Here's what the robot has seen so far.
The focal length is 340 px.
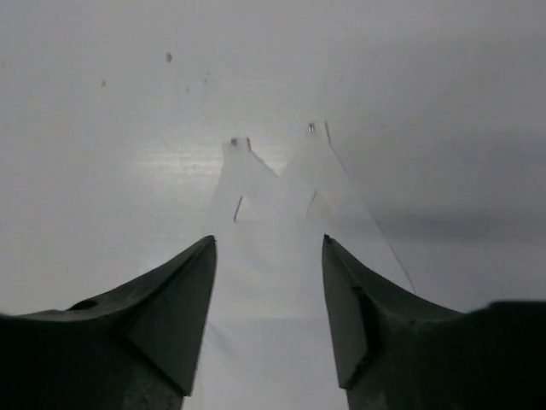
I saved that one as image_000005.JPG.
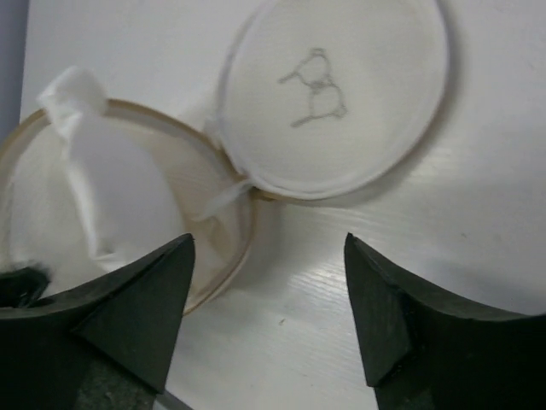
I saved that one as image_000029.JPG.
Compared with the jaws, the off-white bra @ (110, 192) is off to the left.
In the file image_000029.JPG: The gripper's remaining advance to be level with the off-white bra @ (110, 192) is 3.1 cm.
